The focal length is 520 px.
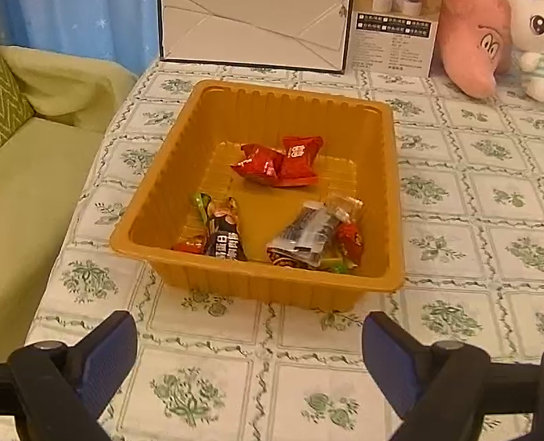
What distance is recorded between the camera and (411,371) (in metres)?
0.101

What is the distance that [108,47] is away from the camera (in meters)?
1.256

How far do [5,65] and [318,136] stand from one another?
979 millimetres

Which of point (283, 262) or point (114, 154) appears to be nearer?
point (283, 262)

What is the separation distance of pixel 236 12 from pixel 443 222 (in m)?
0.408

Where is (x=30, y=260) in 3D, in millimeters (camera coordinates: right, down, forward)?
(-447, 77, 884)

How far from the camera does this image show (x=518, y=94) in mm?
720

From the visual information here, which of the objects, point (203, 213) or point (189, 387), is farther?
point (203, 213)

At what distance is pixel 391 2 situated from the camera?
0.671 m

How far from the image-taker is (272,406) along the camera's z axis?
1.126ft

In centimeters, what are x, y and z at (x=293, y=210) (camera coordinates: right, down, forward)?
(2.0, -1.0, 50.0)

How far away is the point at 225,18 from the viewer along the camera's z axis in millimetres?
684

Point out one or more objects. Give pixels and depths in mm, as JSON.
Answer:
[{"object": "snacks", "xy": [308, 232], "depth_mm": 424}, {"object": "white carton", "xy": [254, 16], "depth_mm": 680}, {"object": "small box", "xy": [395, 5], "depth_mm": 673}, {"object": "orange tray", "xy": [152, 201], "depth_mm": 413}]

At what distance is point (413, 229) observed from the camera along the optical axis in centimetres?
49.1

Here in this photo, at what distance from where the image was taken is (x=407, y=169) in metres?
0.560

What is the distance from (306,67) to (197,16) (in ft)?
0.570

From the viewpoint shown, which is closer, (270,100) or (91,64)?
(270,100)

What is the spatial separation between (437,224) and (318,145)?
14.8 cm
